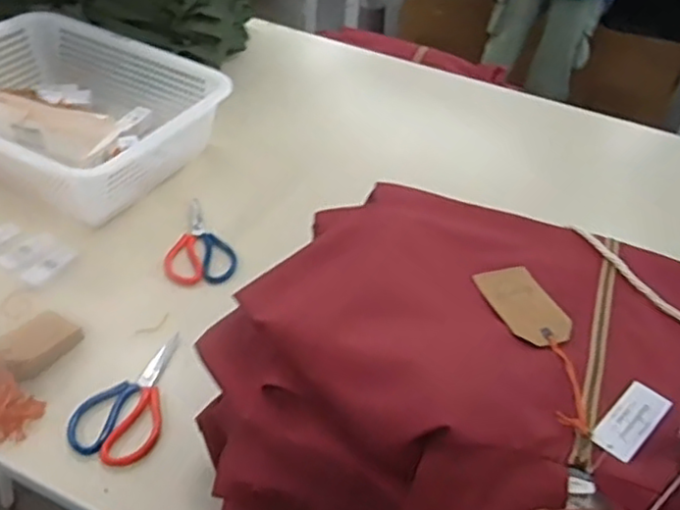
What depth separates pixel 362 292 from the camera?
59.0cm

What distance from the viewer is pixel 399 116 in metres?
1.64

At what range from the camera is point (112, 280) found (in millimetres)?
918

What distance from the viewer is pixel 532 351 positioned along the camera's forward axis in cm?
58.7

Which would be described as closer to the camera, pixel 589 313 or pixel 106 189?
pixel 589 313

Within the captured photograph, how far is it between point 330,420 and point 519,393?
153 mm

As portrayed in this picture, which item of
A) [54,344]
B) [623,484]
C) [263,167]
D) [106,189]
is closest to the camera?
[623,484]

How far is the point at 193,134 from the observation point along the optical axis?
3.540 ft

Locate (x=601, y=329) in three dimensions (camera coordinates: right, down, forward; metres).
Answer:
(0.240, 0.068, 0.625)

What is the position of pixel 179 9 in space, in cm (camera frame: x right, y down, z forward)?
(-28.9, -44.2, 120.2)

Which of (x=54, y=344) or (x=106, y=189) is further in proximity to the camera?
(x=106, y=189)

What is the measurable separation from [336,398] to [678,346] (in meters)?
0.34

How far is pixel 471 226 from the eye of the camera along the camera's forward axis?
718mm

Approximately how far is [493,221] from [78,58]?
87.4 cm

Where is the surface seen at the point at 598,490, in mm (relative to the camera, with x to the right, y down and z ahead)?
(187, 171, 491)

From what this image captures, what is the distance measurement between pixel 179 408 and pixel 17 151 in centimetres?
43.4

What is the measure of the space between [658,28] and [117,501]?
2579mm

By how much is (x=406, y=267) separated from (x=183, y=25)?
2.833 ft

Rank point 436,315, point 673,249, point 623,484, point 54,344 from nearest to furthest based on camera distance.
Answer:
point 623,484 < point 436,315 < point 54,344 < point 673,249

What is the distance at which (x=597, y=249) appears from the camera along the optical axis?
0.70m

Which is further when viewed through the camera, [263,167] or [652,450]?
[263,167]

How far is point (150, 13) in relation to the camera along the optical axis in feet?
4.03

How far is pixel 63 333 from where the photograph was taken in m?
0.83
